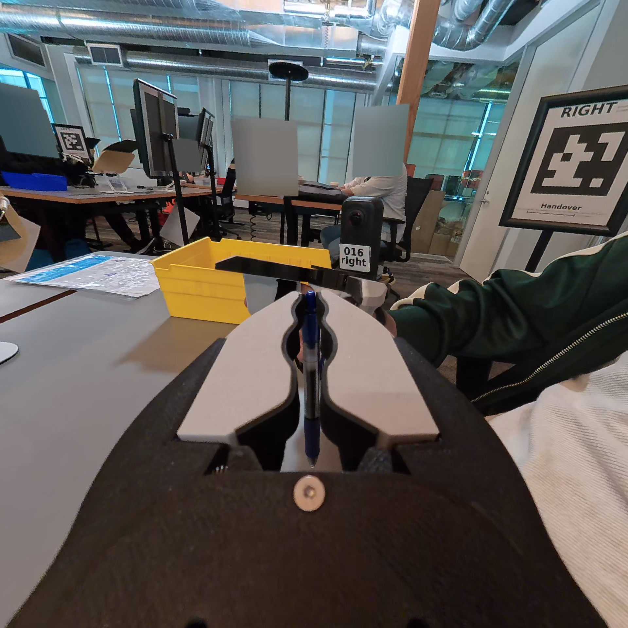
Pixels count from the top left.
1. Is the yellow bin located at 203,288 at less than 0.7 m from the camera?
yes
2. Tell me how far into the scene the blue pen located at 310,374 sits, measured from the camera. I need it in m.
0.144
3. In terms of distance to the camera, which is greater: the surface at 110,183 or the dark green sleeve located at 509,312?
surface at 110,183
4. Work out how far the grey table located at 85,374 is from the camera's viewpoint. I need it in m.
0.328
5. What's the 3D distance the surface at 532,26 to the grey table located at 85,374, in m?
4.591
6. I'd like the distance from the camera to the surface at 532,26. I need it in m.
2.697
